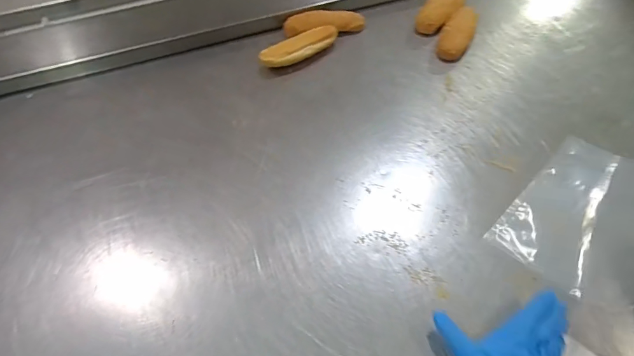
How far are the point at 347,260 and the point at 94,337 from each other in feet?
1.205

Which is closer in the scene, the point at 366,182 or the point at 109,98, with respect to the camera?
the point at 366,182

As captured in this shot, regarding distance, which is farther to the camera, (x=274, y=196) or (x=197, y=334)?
(x=274, y=196)

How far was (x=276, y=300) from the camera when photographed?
1.771 ft

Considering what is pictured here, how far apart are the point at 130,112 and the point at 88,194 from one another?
191 millimetres

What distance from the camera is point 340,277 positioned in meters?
0.554

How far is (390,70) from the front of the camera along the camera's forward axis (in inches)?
31.70

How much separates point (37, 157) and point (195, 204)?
13.44 inches

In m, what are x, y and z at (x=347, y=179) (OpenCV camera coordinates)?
(0.053, 0.003, 0.654)

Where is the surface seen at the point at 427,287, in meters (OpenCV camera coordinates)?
(0.156, 0.155, 0.536)

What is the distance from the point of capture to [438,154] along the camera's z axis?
66.2cm

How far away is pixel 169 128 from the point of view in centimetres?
74.5

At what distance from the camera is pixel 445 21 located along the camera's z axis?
0.825 metres

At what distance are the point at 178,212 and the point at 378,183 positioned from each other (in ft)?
1.120

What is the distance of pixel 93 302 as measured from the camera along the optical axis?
547 mm

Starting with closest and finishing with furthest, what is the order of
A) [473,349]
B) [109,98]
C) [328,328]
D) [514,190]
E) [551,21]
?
[473,349] < [328,328] < [514,190] < [109,98] < [551,21]

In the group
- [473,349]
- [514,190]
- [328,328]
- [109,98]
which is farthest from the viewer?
[109,98]

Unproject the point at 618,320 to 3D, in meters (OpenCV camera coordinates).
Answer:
(0.386, 0.183, 0.486)

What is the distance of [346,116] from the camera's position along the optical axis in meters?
0.755

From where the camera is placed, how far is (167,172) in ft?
2.256

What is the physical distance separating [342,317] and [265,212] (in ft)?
0.676

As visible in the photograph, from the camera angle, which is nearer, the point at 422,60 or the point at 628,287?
the point at 628,287

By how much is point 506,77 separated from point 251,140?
0.519 m
